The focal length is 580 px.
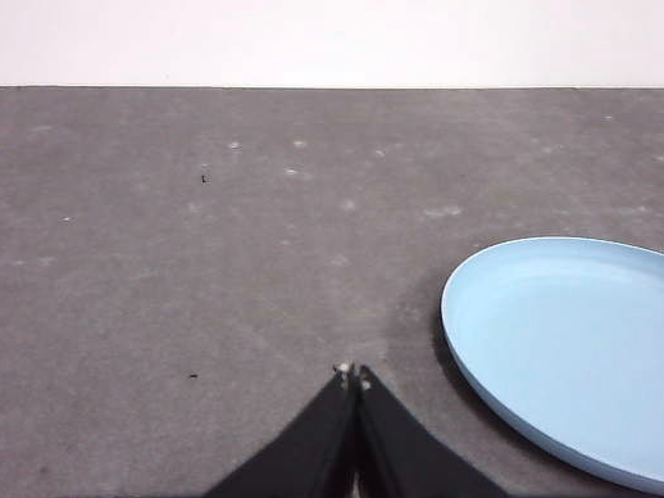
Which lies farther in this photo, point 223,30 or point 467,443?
point 223,30

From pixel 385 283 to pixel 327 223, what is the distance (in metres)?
0.088

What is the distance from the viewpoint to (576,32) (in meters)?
0.792

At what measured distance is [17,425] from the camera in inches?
10.48

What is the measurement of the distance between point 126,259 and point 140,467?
0.568ft

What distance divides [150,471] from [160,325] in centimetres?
10.0

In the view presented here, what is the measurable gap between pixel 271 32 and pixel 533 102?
1.136 feet

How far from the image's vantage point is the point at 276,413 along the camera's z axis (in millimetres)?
278

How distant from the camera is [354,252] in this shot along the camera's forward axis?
1.358ft

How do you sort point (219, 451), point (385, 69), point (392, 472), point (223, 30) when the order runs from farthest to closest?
1. point (385, 69)
2. point (223, 30)
3. point (219, 451)
4. point (392, 472)

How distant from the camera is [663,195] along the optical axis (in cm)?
52.9

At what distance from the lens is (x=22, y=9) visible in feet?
2.179

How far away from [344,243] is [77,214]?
19.8 centimetres

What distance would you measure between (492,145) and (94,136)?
1.315ft

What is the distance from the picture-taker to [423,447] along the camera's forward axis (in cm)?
9.1

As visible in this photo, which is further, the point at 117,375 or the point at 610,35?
the point at 610,35

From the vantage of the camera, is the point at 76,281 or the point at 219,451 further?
the point at 76,281

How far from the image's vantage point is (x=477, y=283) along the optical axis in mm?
357

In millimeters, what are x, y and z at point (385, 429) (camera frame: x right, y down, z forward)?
(9, 30, 97)

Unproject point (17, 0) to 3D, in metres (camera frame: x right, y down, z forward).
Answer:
(-0.343, -0.270, 0.659)

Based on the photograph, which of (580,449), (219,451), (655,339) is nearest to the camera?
(580,449)

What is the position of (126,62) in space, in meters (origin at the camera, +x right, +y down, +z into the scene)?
(-0.243, -0.220, 0.710)

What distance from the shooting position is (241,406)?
0.924 ft
